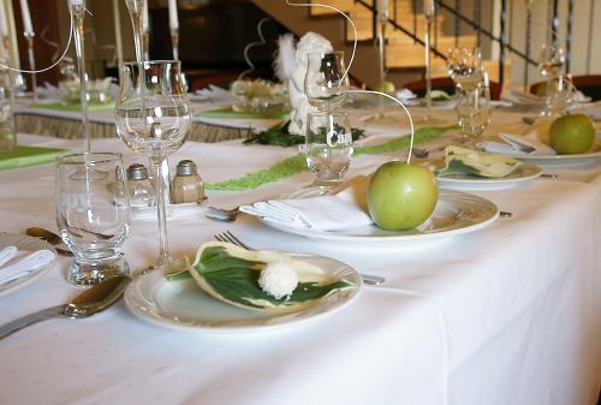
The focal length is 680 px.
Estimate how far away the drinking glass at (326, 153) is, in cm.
118.9
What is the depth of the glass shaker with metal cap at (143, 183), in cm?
106.2
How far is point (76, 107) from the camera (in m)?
2.705
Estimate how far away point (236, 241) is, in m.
0.801
